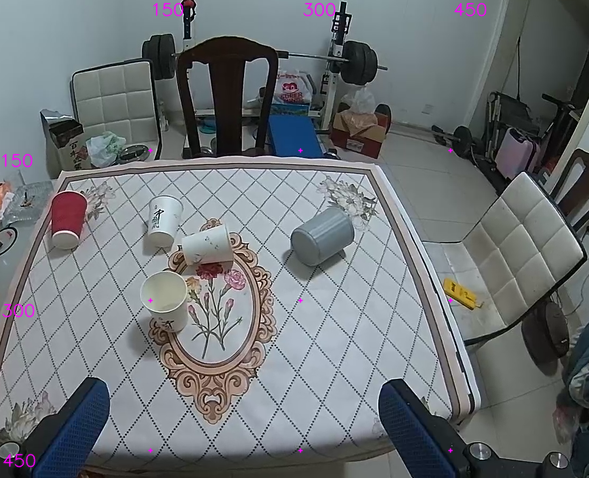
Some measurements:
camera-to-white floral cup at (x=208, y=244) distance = 56.0 centimeters.
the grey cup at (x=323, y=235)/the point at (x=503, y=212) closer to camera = The grey cup at (x=323, y=235).
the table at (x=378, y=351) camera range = 52.9 centimeters.
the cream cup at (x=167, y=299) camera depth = 45.2 centimeters.
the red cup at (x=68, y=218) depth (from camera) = 55.7 centimeters.
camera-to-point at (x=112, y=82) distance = 121.3 centimeters.
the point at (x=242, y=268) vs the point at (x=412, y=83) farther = The point at (x=412, y=83).
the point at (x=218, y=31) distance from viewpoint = 193.5 centimeters.
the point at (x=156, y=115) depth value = 136.6 centimeters.
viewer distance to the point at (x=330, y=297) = 59.0 centimeters.
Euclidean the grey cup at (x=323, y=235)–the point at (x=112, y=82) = 129.3 centimeters.
